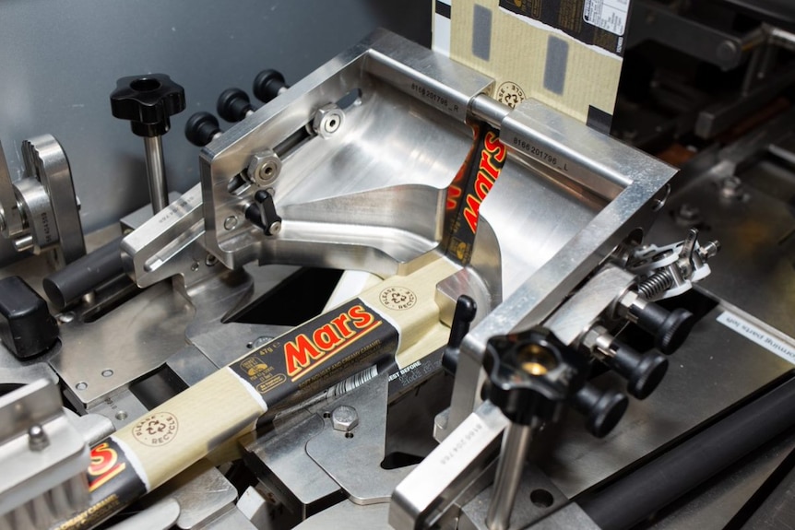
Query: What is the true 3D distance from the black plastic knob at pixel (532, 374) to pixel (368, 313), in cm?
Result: About 21.6 centimetres
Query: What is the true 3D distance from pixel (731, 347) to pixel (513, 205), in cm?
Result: About 18.8 centimetres
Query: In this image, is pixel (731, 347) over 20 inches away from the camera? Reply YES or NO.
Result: YES
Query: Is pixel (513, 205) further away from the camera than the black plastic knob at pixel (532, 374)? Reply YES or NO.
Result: YES
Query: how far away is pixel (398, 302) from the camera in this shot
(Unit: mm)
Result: About 890 millimetres
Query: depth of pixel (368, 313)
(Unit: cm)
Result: About 87.6 centimetres
